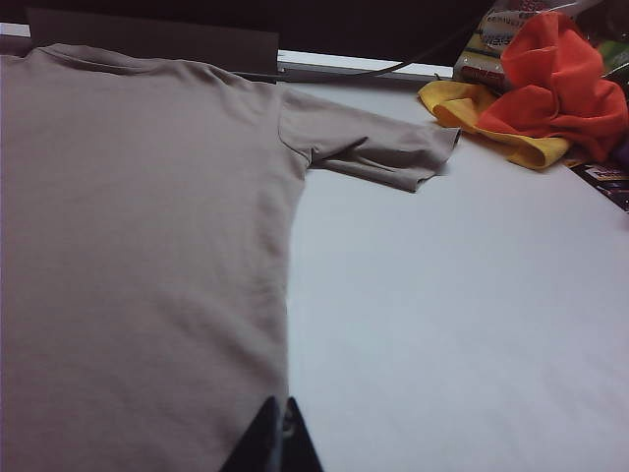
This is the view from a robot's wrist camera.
The estimated depth of point (x=411, y=371) from the camera is 267 mm.
Point (x=411, y=371) and point (x=35, y=267) sit about 254 mm from each other.
The camera sees point (x=502, y=349) at a depth of 290 mm.
In the real scene, point (x=284, y=197) and point (x=221, y=286) are separated by 122 mm, point to point.
From where the picture was taken, point (x=542, y=205) is about 453 mm away.
As the crow flies, point (x=326, y=20) to point (x=542, y=205) is 458 mm.
Of point (x=35, y=267) and point (x=326, y=20), the shallower in depth is point (x=35, y=267).
The depth at point (x=284, y=197) is 400 mm.
